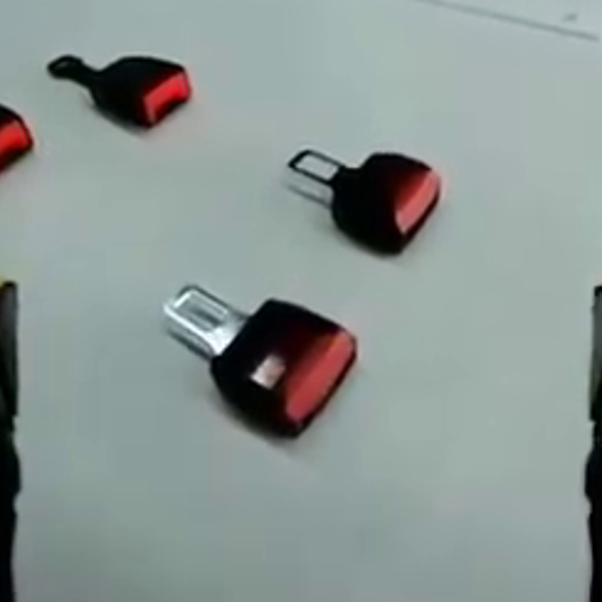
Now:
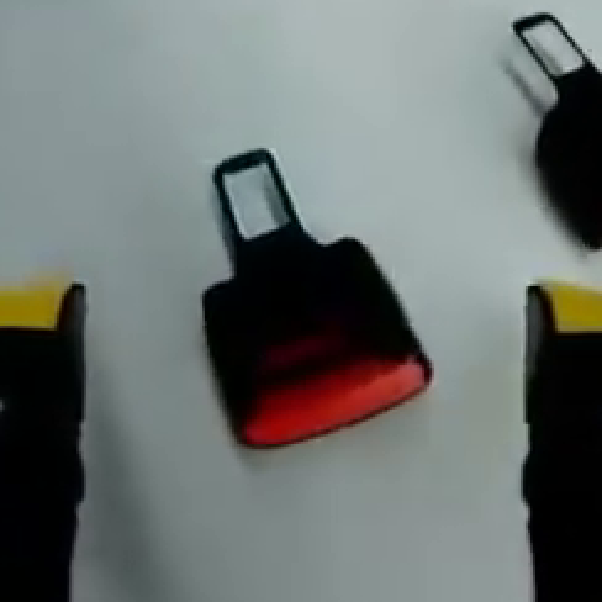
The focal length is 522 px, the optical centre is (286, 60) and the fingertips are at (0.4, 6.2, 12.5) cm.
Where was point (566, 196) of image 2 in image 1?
[363, 236]
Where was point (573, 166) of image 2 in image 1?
[361, 218]
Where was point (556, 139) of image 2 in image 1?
[344, 210]
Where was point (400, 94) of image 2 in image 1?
[238, 227]
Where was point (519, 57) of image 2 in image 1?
[298, 180]
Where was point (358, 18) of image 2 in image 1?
[187, 195]
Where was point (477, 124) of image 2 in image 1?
[292, 224]
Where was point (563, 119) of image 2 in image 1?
[343, 199]
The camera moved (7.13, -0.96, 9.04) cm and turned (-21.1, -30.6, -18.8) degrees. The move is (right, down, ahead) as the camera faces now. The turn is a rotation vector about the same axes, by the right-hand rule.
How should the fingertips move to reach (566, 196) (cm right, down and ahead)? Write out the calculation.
Same point in image 1: (363, 236)
Lens distortion: too large to triangulate
Depth by eye ≈ 14.3 cm
Right of the camera ≈ 8.8 cm
Down from the camera ≈ 4.3 cm
Offset = (right, down, depth) − fingertips = (8.8, 4.3, 14.3) − (0.4, 6.2, 12.5) = (8.4, -1.9, 1.8) cm
Is that point where the fingertips would close? no
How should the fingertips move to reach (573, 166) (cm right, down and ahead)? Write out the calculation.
Same point in image 1: (361, 218)
Lens distortion: too large to triangulate
Depth by eye ≈ 13.6 cm
Right of the camera ≈ 8.5 cm
Down from the camera ≈ 3.2 cm
Offset = (right, down, depth) − fingertips = (8.5, 3.2, 13.6) − (0.4, 6.2, 12.5) = (8.1, -3.0, 1.1) cm
Is that point where the fingertips would close? no
